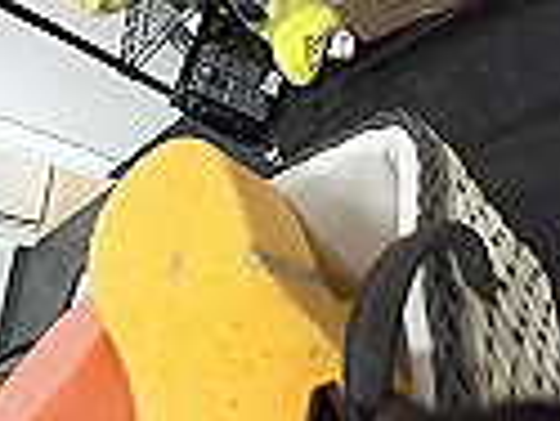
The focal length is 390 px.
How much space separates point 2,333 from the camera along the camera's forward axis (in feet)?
8.979

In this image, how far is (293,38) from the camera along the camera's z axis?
0.922 metres

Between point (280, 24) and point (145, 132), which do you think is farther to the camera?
point (145, 132)

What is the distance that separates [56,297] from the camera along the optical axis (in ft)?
7.802

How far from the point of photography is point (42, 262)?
8.991 ft

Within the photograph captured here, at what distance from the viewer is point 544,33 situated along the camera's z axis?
33.14 inches

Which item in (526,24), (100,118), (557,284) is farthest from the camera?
(100,118)

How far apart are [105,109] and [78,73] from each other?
0.647 ft

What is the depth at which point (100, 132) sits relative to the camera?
1.766m

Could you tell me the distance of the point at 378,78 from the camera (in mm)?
1127

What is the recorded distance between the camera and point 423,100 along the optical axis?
3.301 ft

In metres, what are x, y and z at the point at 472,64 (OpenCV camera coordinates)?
(0.462, -0.349, 0.938)

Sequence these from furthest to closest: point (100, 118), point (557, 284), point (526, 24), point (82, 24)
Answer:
point (100, 118) → point (82, 24) → point (526, 24) → point (557, 284)

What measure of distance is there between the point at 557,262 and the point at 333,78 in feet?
2.038

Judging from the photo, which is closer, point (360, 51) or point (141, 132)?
point (360, 51)

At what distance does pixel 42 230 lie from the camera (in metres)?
2.924

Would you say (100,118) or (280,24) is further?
(100,118)

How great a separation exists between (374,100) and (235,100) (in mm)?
401

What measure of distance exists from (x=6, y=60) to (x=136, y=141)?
0.583 m

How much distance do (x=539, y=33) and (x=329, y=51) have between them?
461 millimetres

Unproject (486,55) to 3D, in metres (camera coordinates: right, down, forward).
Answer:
(0.486, -0.365, 0.922)

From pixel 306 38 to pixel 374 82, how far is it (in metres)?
0.301

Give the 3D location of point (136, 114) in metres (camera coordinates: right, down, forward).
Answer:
(-0.617, -0.415, 1.689)
